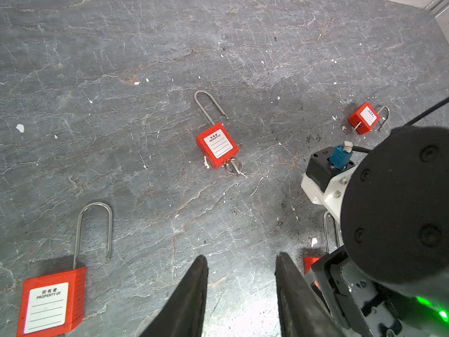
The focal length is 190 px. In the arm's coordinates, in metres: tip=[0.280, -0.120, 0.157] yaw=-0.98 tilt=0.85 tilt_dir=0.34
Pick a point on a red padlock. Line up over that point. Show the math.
Red padlock: at (52, 294)
Going straight down, the gripper lands at: (207, 249)
Error right in the picture ≈ -0.135 m
Error up in the picture ≈ -0.029 m
Picture right, in the arm's axes = (cos(yaw), sin(yaw)) = (cos(-0.98), sin(-0.98)) = (0.557, -0.830)
Picture up, in the arm's axes = (-sin(yaw), cos(yaw)) = (0.830, 0.557)
Move = error right × picture right + error up × picture up = -0.135 × (0.557, -0.830) + (-0.029) × (0.830, 0.557) = (-0.099, 0.096) m
Goal = tip + move = (0.280, -0.120) + (-0.099, 0.096) = (0.181, -0.024) m
Distance to move = √((-0.099)² + 0.096²) = 0.138 m
Lined up before moving (within 0.02 m)? 0.138 ≥ 0.02, so no
